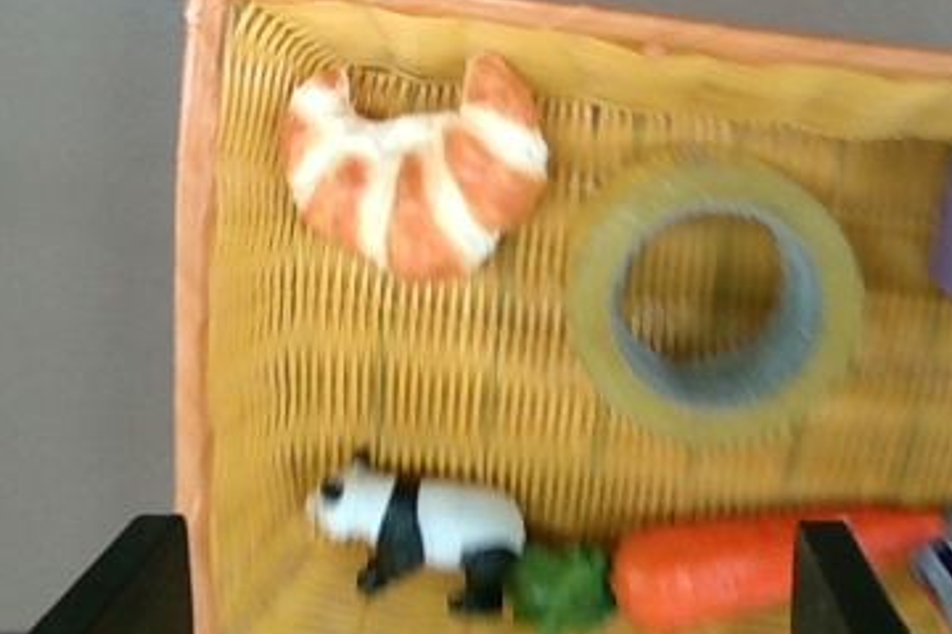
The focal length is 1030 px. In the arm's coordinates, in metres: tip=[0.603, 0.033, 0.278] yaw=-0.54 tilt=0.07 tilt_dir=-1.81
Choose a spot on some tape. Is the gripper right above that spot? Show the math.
Tape: at (754, 387)
Where the gripper would land: (518, 245)
Error right in the picture ~ 0.092 m
Error up in the picture ~ -0.052 m
Picture right, in the arm's axes = (cos(yaw), sin(yaw)) = (cos(-0.54), sin(-0.54)) = (0.858, -0.514)
Picture up, in the arm's axes = (-sin(yaw), cos(yaw)) = (0.514, 0.858)
Move = error right * picture right + error up * picture up = 0.092 * (0.858, -0.514) + (-0.052) * (0.514, 0.858) = (0.052, -0.092) m
New position = tip + move = (0.603, 0.033) + (0.052, -0.092) = (0.655, -0.059) m
Length of the move = sqrt(0.052**2 + (-0.092)**2) = 0.106 m
Lined up (within 0.02 m)? 0.106 >= 0.02, so no
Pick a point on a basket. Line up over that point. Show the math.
Basket: at (316, 355)
Where the gripper would land: (518, 245)
Error right in the picture ~ -0.087 m
Error up in the picture ~ -0.045 m
Picture right, in the arm's axes = (cos(yaw), sin(yaw)) = (cos(-0.54), sin(-0.54)) = (0.858, -0.514)
Picture up, in the arm's axes = (-sin(yaw), cos(yaw)) = (0.514, 0.858)
Move = error right * picture right + error up * picture up = -0.087 * (0.858, -0.514) + (-0.045) * (0.514, 0.858) = (-0.098, 0.006) m
New position = tip + move = (0.603, 0.033) + (-0.098, 0.006) = (0.505, 0.039) m
Length of the move = sqrt((-0.098)**2 + 0.006**2) = 0.098 m
Lined up to begin with (within 0.02 m)? 0.098 >= 0.02, so no
